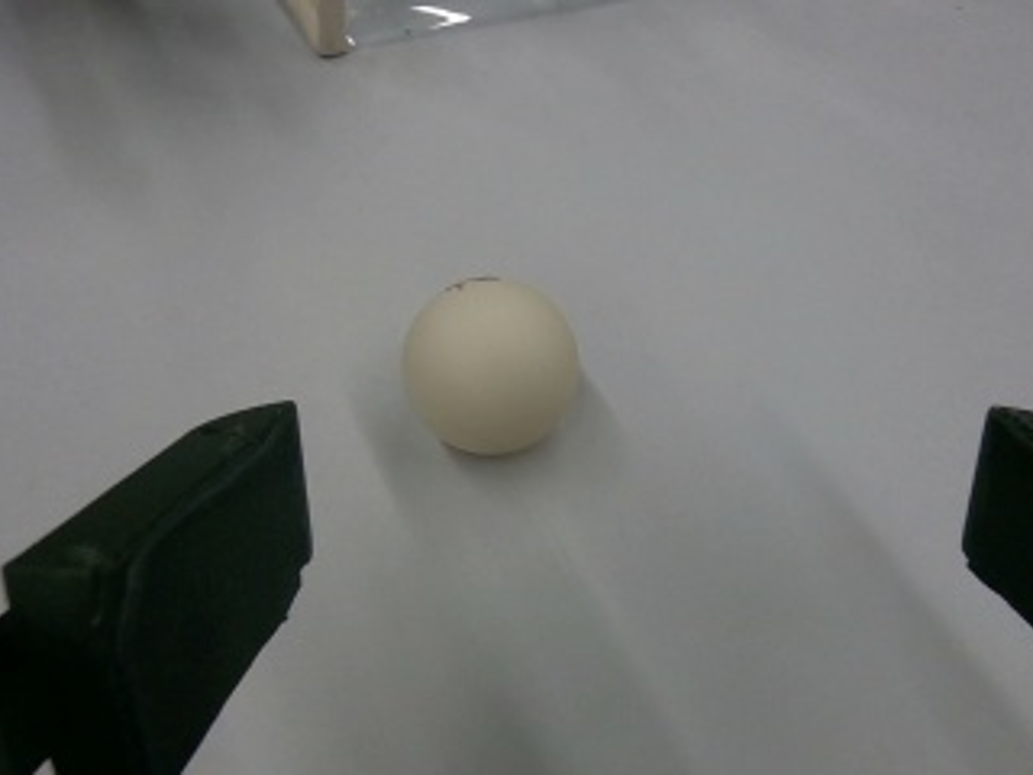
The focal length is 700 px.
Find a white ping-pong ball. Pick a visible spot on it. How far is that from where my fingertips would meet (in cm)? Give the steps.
Where the fingertips would meet: pixel (632, 427), depth ≈ 11.2 cm
White ping-pong ball: pixel (489, 363), depth ≈ 14.3 cm
Ahead = object depth − fingertip depth = 14.3 − 11.2 = 3.1 cm
Right of the fingertips ≈ -2.7 cm
Down from the fingertips ≈ -1.1 cm
Total distance = √(ahead² + right² + down²) = √(3.1² + (-2.7)² + (-1.1)²) = 4.3 cm
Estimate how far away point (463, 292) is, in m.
0.150
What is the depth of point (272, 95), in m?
0.234
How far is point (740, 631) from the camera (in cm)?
15.2
